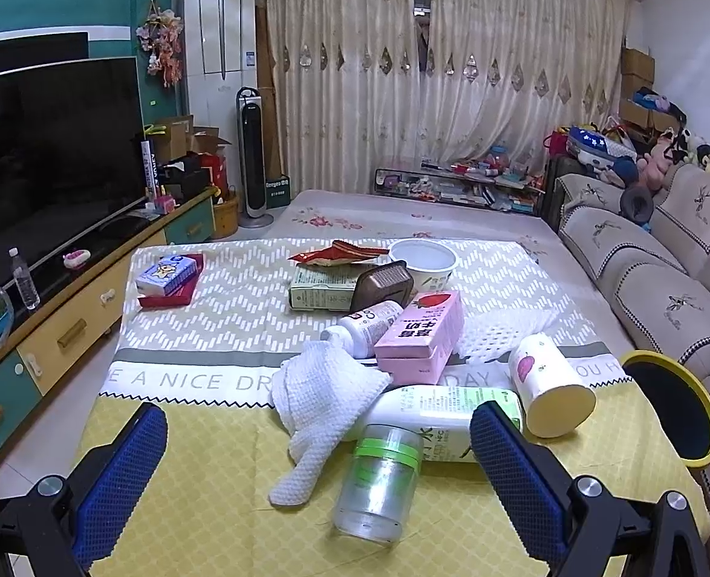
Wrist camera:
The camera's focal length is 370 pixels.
What distance is pixel x=374, y=163 from the camera at? Give it in meters.
2.84m
Let me know the depth of pixel x=553, y=116. Give it in meters.
2.39m
Guess how far pixel x=217, y=97 is from the lens. Give it in meters.
2.15m
Give me the range from the camera to pixel x=519, y=224. Give it in meters.
2.25m
Give the depth of pixel x=359, y=222 relative to the camera. Give it in meters.
2.10m
